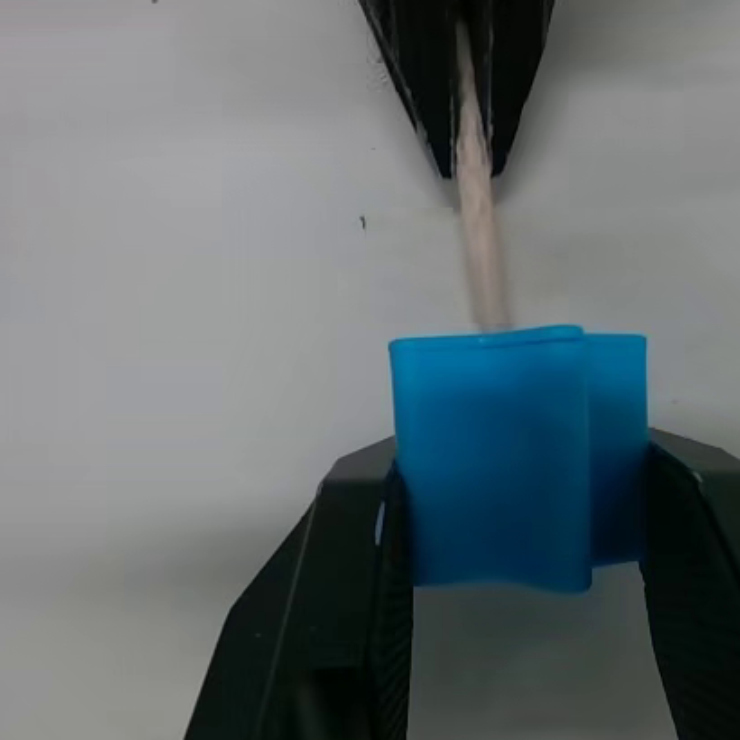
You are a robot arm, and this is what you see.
**How much distance separates the camera from the blue block located at 518,423 in inches? Round it. Answer in a sentence.**
In this image, the depth of the blue block located at 518,423 is roughly 3in.

**Set the gripper width for the blue block located at 518,423: how wide is it in inches? Round it. Answer in a sentence.**
The real-world width of the blue block located at 518,423 is close to 1in.

